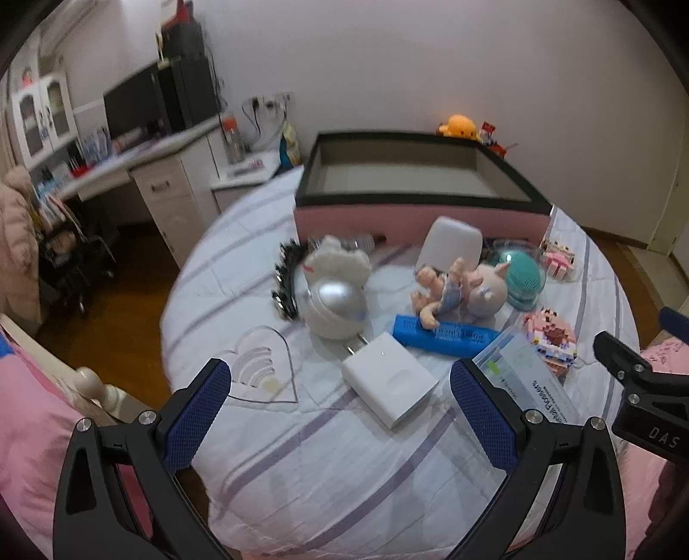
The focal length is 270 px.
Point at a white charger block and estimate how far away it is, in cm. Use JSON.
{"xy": [390, 386], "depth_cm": 14.5}
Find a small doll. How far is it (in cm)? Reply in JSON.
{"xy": [463, 289], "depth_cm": 17.9}
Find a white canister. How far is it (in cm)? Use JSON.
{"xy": [450, 244], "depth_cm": 20.5}
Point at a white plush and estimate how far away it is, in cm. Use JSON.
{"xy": [338, 259], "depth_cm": 19.5}
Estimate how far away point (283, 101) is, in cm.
110.6
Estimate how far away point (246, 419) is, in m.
0.150
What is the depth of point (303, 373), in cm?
17.3
